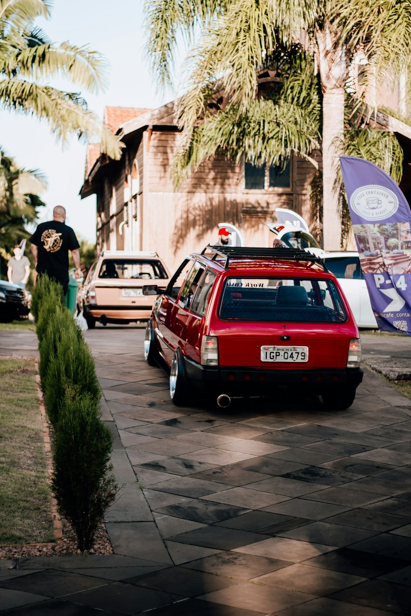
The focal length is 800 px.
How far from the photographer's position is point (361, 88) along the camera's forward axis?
700 inches

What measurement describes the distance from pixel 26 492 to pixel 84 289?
38.1 ft

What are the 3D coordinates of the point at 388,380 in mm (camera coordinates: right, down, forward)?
(2297, 905, 10070)

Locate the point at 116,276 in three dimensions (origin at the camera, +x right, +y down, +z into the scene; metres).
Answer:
(-1.85, -0.66, 16.61)

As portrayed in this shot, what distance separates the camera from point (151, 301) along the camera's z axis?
16.1 metres

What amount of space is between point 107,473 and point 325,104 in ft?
48.9

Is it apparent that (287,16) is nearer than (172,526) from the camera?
No

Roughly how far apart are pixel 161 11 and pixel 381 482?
15536 mm

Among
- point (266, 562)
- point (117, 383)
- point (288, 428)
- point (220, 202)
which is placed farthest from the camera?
point (220, 202)

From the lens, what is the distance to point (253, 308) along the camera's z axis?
781 centimetres

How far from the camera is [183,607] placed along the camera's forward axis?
375 centimetres

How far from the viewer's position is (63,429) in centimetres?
459

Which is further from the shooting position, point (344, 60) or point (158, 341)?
point (344, 60)

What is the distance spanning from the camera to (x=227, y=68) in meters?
17.9

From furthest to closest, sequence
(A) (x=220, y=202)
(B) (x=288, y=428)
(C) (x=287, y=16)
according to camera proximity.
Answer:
(A) (x=220, y=202), (C) (x=287, y=16), (B) (x=288, y=428)

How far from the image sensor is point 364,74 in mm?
17969

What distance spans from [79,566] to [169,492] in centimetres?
143

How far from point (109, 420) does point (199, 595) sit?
3.85 metres

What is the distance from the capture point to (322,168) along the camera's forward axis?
766 inches

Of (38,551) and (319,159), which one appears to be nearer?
(38,551)

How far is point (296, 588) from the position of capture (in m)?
4.02

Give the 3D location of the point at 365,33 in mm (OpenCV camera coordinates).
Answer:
(3462, -5948, 17406)

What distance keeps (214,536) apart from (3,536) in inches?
48.2
